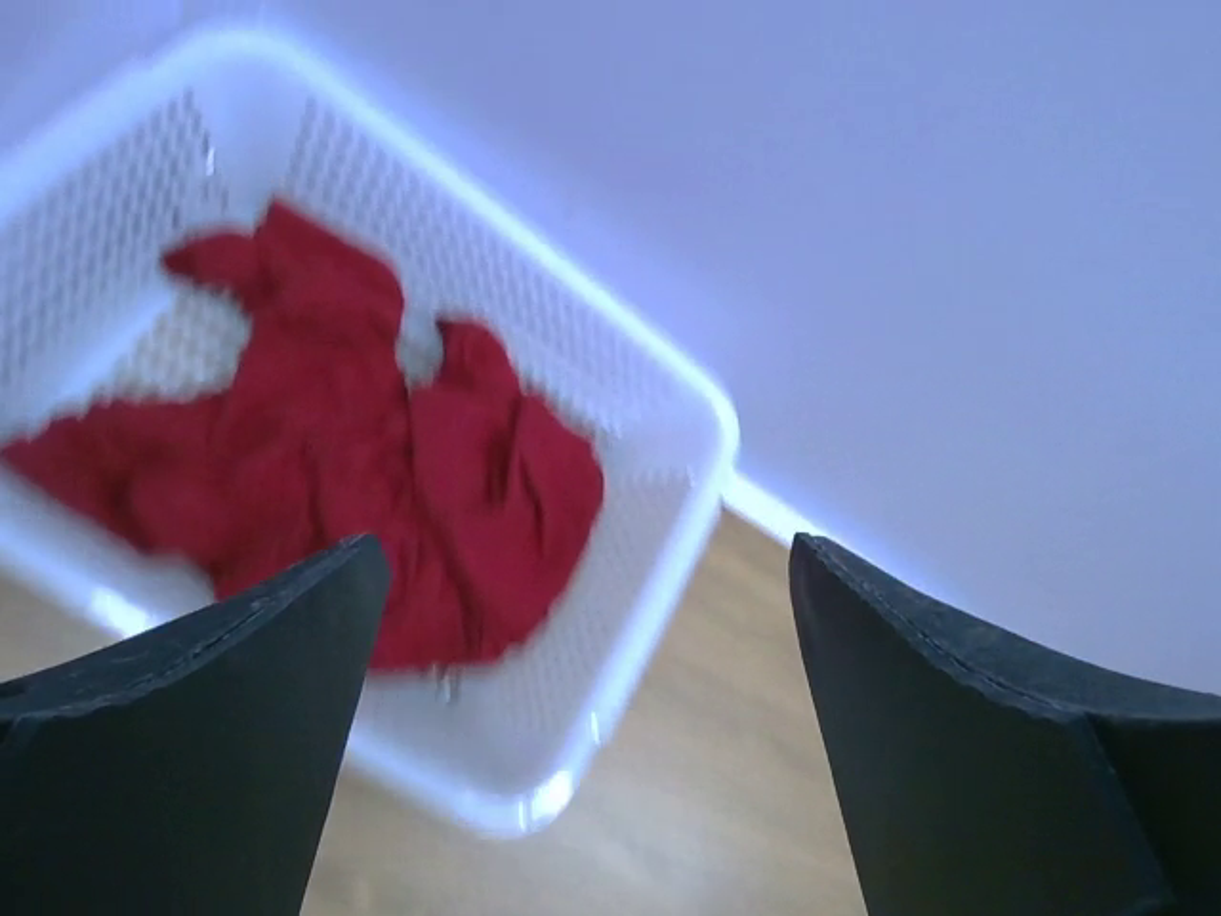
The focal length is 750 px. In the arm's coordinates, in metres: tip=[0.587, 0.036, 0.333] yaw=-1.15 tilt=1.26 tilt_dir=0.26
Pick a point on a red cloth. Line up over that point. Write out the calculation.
Red cloth: at (477, 487)
Where the gripper would land: (364, 664)
Error right in the image ≈ 0.052 m
Error up in the image ≈ 0.104 m
Image right, in the arm's axes = (cos(yaw), sin(yaw)) = (cos(-1.15), sin(-1.15)) = (0.408, -0.913)
Image up, in the arm's axes = (-sin(yaw), cos(yaw)) = (0.913, 0.408)
Move = error right * image right + error up * image up = 0.052 * (0.408, -0.913) + 0.104 * (0.913, 0.408) = (0.116, -0.005) m
New position = tip + move = (0.587, 0.036) + (0.116, -0.005) = (0.703, 0.031) m
Distance to move = sqrt(0.116^2 + (-0.005)^2) = 0.116 m
Lined up already (within 0.02 m)? 0.116 >= 0.02, so no
